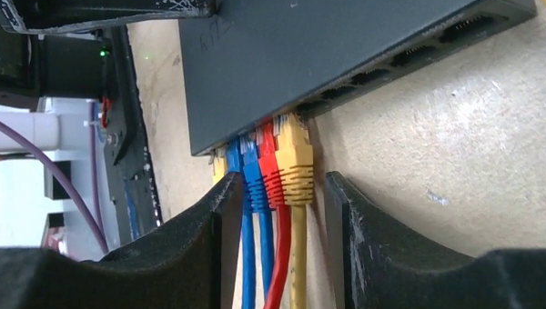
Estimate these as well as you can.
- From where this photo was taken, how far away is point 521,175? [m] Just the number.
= 0.096
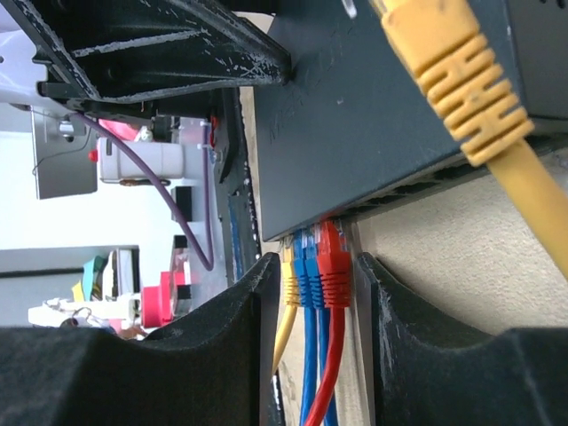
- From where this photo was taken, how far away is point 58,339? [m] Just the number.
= 0.035
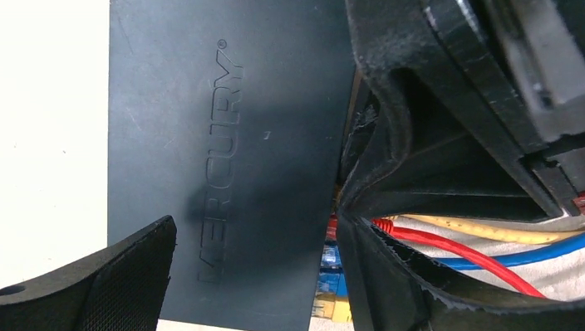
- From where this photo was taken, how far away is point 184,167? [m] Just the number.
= 0.153
